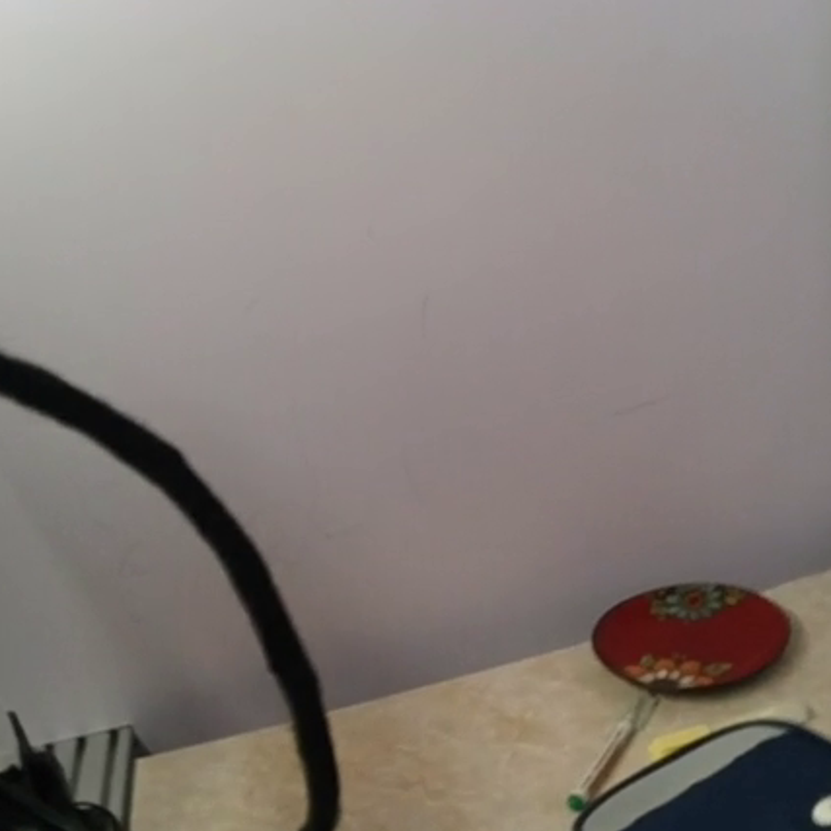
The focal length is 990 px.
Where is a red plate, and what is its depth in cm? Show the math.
Location: (684, 637)
Endpoints: (595, 647), (788, 625)
Span in pixels = √((788 - 595)² + (647 - 625)²) = 194 px
Actual span ≈ 15.7 cm
Depth = focal length × actual span / span in pixels = 990 × 15.7 / 194 = 80.1 cm
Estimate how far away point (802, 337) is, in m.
0.851
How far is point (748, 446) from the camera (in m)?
0.871
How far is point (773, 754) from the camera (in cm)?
43.2
